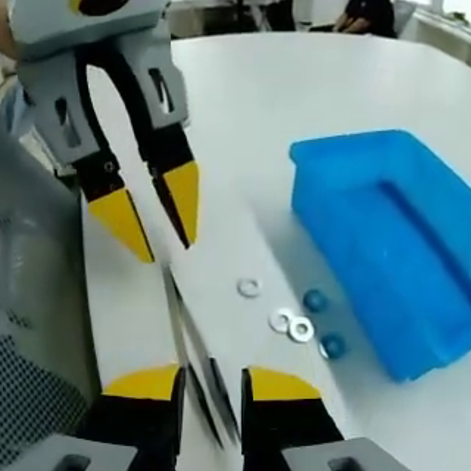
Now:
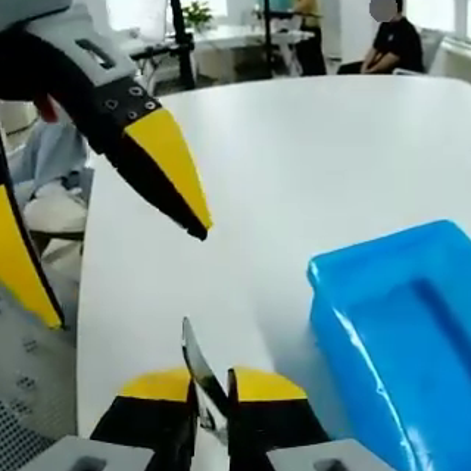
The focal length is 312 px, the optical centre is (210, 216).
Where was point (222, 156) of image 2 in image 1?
[205, 91]
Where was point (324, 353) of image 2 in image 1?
[306, 223]
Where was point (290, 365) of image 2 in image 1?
[279, 236]
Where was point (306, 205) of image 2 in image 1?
[282, 126]
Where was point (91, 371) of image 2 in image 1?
[104, 255]
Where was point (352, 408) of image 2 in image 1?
[337, 267]
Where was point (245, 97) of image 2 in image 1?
[222, 48]
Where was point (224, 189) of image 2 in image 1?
[209, 114]
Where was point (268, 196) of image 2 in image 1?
[248, 119]
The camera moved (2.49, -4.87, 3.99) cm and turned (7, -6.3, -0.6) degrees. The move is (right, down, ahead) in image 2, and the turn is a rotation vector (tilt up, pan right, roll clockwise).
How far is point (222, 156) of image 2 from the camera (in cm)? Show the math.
Same point in image 1: (205, 91)
Lens distortion: too large to triangulate
Depth by eye ≈ 39.1 cm
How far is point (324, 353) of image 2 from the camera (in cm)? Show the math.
Same point in image 1: (306, 223)
Lens distortion: too large to triangulate
Depth by eye ≈ 17.0 cm
